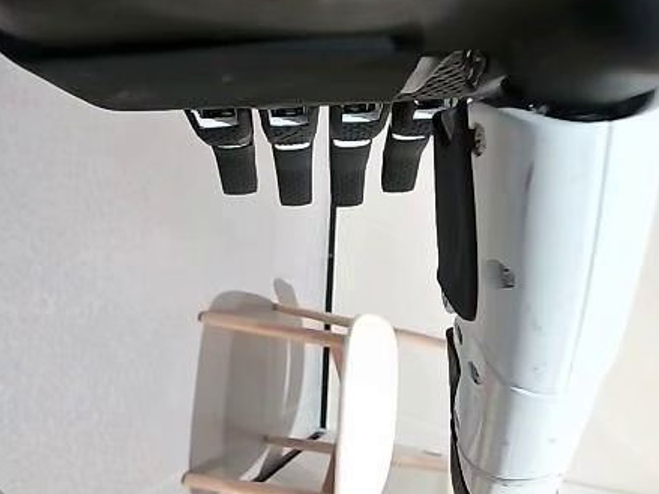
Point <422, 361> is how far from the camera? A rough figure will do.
approximately 5 ft
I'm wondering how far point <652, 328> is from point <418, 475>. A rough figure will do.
approximately 2 ft
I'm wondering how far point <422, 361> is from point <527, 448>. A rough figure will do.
approximately 4 ft
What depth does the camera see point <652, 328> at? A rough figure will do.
approximately 4 ft
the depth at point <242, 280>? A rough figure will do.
approximately 4 ft
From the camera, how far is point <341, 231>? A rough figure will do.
approximately 5 ft
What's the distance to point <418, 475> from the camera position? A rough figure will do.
approximately 4 ft
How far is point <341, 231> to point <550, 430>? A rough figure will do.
approximately 5 ft
